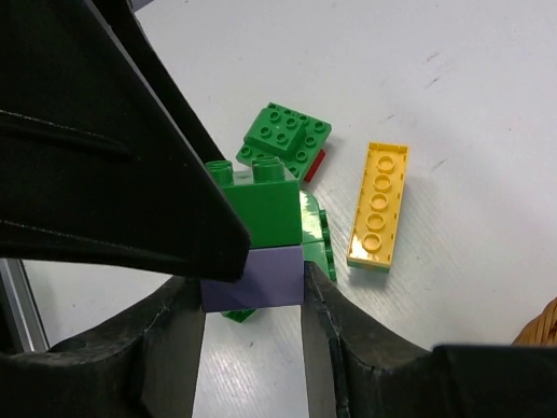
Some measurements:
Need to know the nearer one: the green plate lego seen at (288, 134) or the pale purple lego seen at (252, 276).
The pale purple lego
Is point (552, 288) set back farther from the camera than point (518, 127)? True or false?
False
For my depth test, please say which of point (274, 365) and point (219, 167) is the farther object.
Point (274, 365)
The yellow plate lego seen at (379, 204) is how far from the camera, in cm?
31.9 cm
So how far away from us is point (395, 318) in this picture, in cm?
33.0 cm
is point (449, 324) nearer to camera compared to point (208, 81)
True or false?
True
